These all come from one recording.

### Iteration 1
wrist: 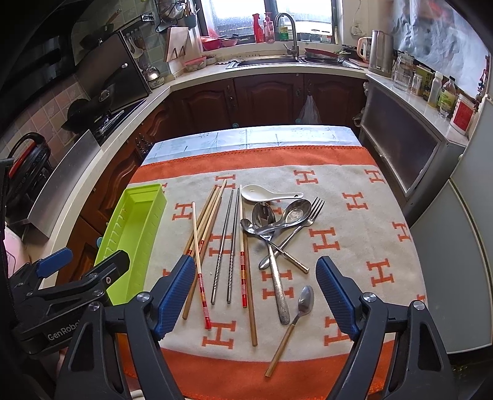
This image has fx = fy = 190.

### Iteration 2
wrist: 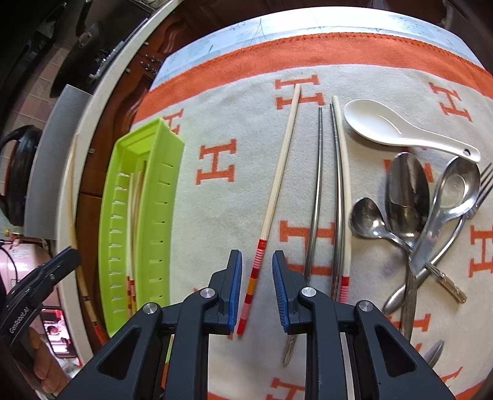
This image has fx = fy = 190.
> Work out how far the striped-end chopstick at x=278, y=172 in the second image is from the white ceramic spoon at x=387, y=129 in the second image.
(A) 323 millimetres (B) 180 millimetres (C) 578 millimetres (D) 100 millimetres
D
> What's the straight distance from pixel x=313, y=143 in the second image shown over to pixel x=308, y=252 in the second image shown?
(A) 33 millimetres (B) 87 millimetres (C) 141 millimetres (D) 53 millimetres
B
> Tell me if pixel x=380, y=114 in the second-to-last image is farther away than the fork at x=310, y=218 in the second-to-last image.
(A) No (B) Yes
B
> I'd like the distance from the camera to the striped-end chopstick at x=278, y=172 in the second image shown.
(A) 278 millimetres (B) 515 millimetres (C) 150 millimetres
C
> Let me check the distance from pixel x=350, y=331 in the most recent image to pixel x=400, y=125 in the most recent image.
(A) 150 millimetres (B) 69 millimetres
A
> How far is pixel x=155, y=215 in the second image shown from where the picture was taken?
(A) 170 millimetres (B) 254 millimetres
A
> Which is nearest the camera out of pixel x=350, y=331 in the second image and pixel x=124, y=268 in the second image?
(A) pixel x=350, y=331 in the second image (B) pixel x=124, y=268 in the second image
A
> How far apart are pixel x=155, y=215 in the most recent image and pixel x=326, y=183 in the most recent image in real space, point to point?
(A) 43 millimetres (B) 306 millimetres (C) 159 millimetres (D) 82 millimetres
C
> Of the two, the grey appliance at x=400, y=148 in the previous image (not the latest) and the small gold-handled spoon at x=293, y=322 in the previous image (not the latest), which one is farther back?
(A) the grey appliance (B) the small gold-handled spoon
A
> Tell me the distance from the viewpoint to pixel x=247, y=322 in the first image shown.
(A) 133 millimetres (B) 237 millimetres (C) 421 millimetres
B
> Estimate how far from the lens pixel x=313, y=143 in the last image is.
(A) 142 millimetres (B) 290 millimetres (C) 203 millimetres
A
